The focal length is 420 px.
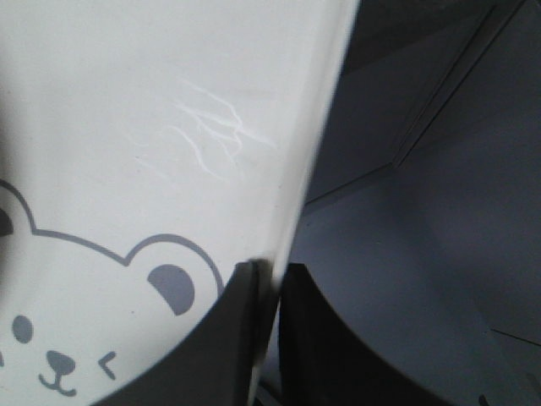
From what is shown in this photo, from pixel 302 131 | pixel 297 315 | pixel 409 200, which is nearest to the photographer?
pixel 297 315

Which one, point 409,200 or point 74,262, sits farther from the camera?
point 409,200

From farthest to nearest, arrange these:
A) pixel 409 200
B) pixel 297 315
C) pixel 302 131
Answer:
pixel 409 200
pixel 302 131
pixel 297 315

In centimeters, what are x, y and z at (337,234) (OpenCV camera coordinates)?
(17.4, 11.8, 110.8)

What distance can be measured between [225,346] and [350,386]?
0.077 feet

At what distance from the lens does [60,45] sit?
128 mm

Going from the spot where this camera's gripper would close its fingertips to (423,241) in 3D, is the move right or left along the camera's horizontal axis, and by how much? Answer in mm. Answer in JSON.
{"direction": "right", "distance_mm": 379}

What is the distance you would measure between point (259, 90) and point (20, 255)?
10.2 cm

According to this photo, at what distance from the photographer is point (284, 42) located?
0.369 feet

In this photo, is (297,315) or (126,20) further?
(126,20)

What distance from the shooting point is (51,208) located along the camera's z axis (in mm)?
139

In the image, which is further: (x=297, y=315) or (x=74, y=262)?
(x=74, y=262)

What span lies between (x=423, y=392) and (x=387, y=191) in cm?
103.3

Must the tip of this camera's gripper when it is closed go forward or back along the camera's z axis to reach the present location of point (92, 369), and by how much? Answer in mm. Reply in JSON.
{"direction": "forward", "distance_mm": 25}

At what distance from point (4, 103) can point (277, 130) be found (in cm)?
9.0

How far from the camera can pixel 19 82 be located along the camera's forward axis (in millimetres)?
133

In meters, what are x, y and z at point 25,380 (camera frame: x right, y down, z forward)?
(-0.090, 0.070, 0.154)

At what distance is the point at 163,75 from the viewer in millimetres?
122

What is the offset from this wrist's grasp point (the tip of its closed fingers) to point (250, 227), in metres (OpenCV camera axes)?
(-0.006, -0.019, 0.002)

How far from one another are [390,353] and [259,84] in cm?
109.4

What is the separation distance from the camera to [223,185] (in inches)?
4.83

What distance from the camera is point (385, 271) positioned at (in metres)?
1.075

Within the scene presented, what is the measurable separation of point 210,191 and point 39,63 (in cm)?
6.7

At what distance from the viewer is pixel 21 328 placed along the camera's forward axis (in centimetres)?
15.0

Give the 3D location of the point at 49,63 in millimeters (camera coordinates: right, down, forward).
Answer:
(-68, -39, 130)

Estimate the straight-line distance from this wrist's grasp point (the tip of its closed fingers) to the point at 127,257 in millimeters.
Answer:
49

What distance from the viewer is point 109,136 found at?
130mm
